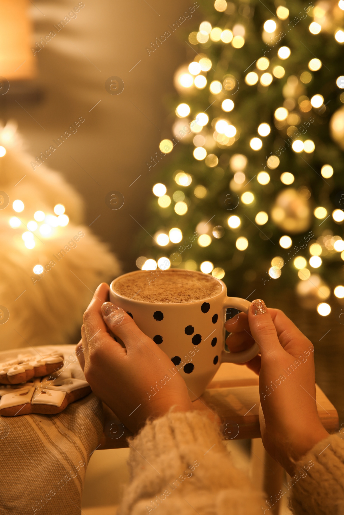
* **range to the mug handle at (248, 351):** 38.3 cm.
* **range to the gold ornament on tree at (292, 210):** 77.6 cm.
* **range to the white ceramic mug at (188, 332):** 34.3 cm.
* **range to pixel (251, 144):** 82.9 cm.
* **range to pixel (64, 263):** 69.7 cm.
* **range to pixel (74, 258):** 71.0 cm.
